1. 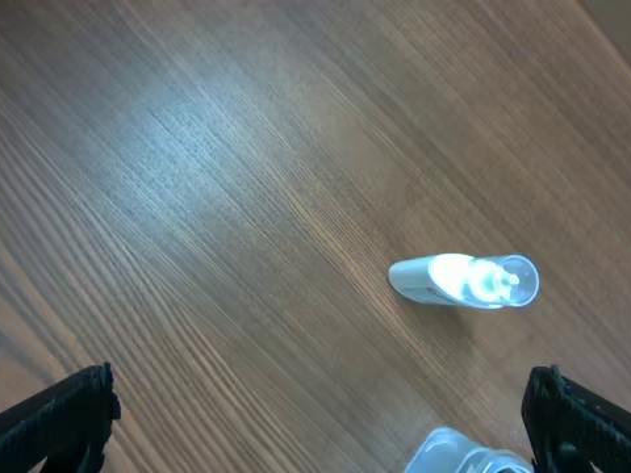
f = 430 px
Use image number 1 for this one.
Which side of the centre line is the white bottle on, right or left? Right.
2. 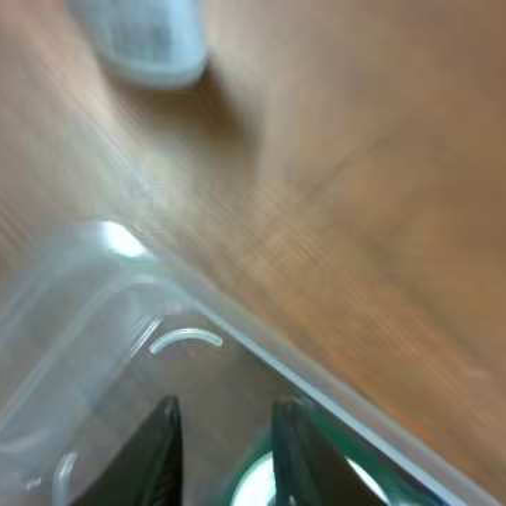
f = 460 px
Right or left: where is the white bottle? Left.
